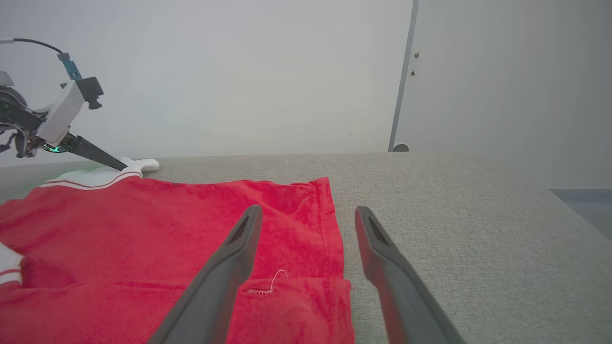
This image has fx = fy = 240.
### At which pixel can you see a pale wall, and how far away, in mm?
(238, 95), 541 millimeters

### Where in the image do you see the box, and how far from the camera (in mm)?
The camera can't see the box from here.

